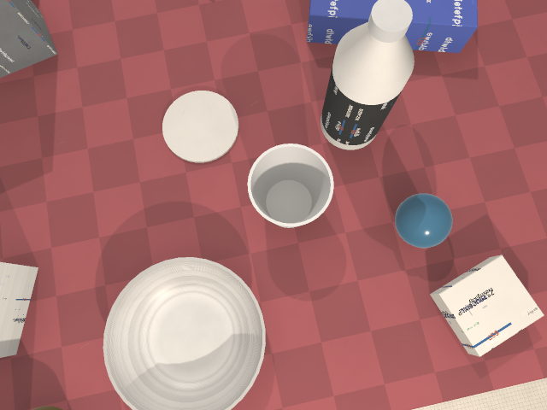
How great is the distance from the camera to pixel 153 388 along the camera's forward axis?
428 mm

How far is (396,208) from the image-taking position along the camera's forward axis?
48.0 centimetres

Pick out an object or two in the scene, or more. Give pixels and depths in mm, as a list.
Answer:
- bowl (184,337): 448 mm
- coaster (200,126): 500 mm
- bottle (367,76): 353 mm
- cup (291,184): 484 mm

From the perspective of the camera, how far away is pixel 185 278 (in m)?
0.451

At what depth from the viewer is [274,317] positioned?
1.496ft

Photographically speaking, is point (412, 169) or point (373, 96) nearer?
point (373, 96)

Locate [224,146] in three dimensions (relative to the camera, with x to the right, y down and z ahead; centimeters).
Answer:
(-5.6, -6.7, 49.5)

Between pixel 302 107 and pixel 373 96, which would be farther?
pixel 302 107

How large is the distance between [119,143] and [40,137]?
94 millimetres

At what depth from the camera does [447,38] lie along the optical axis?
0.495 metres

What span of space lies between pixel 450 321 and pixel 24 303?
44.4 centimetres

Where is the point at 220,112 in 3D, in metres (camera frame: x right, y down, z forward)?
(-0.062, -0.109, 0.504)

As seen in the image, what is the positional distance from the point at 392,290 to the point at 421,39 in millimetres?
291

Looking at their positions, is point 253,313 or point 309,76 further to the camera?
point 309,76

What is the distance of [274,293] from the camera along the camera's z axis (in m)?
0.461

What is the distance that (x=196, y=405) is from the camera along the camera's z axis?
0.419 meters

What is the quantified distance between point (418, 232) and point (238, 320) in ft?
0.664

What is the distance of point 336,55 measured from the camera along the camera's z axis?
0.371 metres
